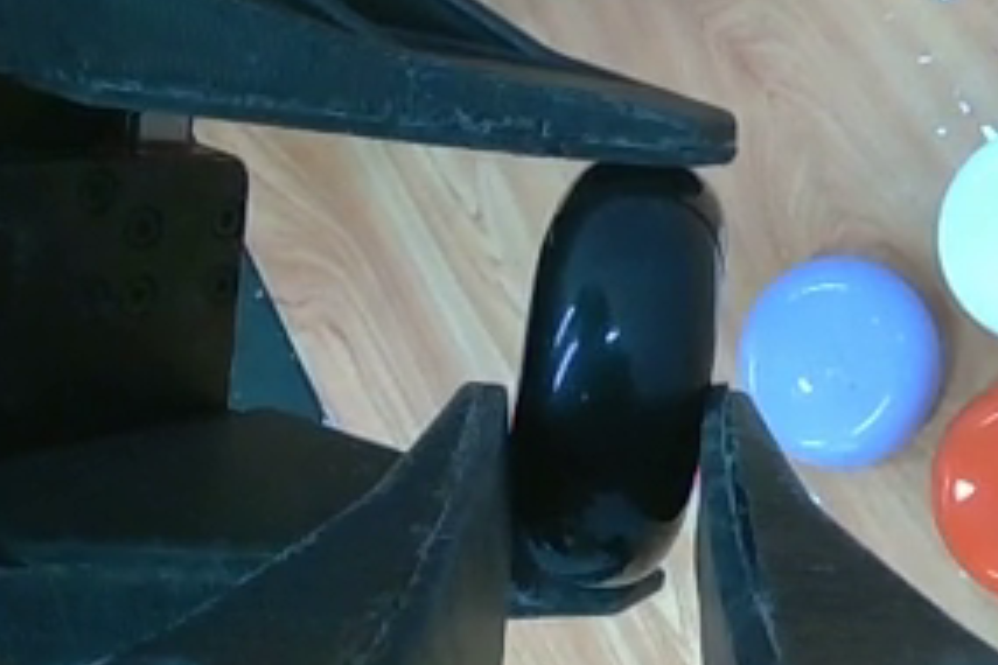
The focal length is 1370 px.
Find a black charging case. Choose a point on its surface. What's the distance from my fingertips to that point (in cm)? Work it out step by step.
Where the fingertips would meet: pixel (609, 426), depth ≈ 14.9 cm
Black charging case: pixel (621, 306), depth ≈ 13.7 cm
Forward = object depth − fingertip depth = 13.7 − 14.9 = -1.2 cm
Right of the fingertips ≈ 0.2 cm
Down from the fingertips ≈ -1.4 cm
Distance = √(forward² + right² + down²) = √((-1.2)² + 0.2² + (-1.4)²) = 1.9 cm
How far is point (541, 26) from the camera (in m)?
0.39
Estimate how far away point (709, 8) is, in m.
0.36
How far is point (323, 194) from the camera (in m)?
0.43
